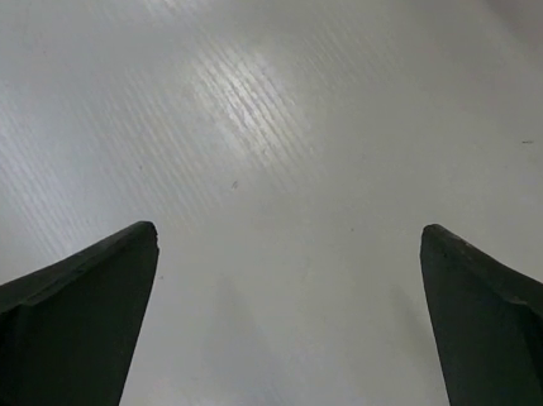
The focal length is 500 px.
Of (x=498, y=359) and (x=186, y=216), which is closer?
(x=498, y=359)

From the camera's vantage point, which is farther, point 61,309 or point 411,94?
point 411,94

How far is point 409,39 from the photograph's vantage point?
0.27 metres

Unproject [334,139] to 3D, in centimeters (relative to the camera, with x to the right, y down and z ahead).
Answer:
(3.5, -3.5, 26.8)

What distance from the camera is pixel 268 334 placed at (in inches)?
10.45

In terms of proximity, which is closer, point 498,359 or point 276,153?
point 498,359

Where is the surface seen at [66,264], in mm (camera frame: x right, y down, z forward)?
(-44, 13, 111)

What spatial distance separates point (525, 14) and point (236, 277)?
0.22 metres

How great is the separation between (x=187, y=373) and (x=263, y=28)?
0.19 m

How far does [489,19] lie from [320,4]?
9.5cm

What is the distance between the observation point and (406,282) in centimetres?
26.2

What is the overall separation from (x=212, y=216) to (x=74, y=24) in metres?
0.13

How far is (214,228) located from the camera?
270 millimetres

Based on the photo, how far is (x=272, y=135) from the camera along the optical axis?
0.885 feet

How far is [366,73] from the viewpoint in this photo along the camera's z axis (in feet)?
0.88

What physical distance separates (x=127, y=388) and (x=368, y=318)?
131 mm

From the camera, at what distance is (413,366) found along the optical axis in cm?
26.0

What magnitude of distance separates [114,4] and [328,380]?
236 mm

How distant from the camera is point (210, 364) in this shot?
267 mm

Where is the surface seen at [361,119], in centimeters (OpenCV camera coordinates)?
(4.9, -4.6, 26.7)

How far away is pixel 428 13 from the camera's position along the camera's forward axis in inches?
10.52
